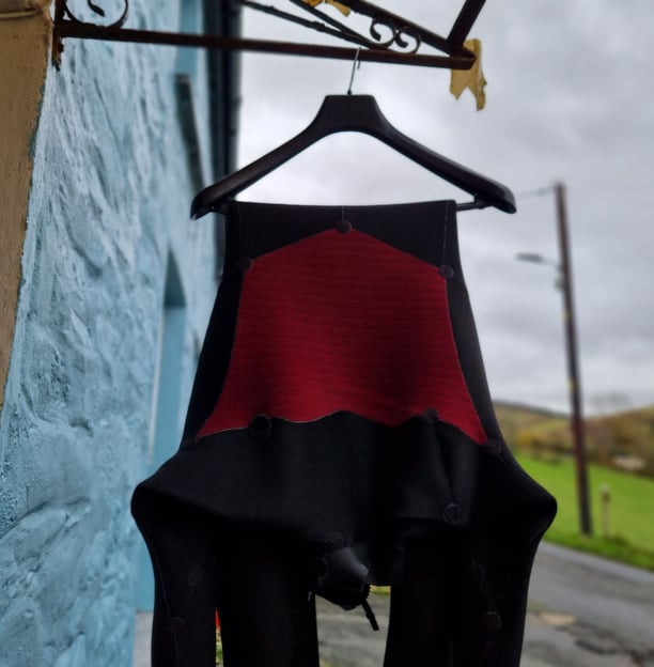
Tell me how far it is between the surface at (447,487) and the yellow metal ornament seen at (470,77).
0.64 m
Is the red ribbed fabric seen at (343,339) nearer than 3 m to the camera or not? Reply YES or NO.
YES
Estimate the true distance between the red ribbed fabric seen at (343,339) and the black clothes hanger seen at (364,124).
0.30 m
